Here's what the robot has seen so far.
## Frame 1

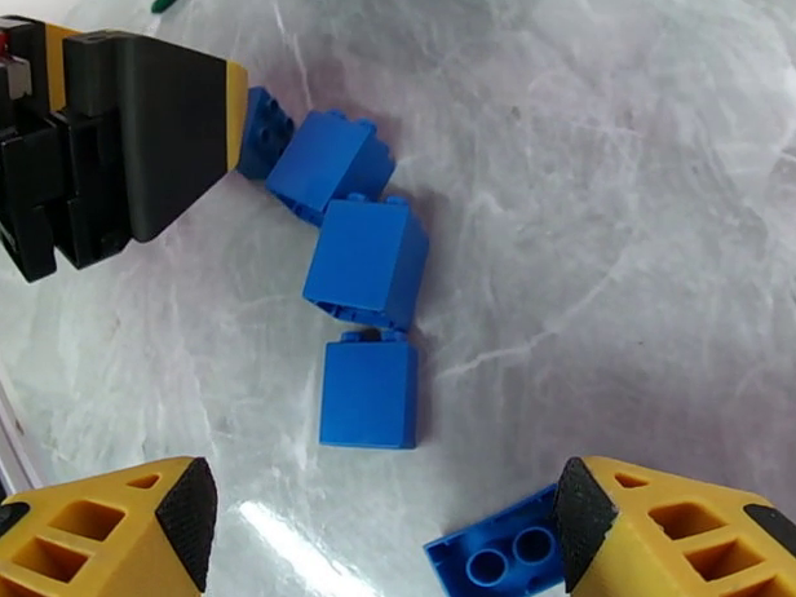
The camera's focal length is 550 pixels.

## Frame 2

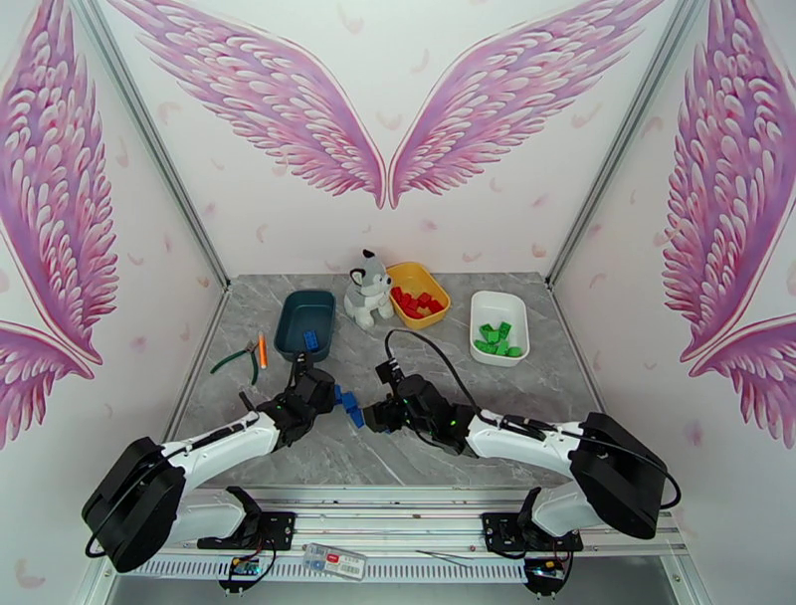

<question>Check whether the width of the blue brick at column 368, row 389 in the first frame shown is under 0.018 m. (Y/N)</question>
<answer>N</answer>
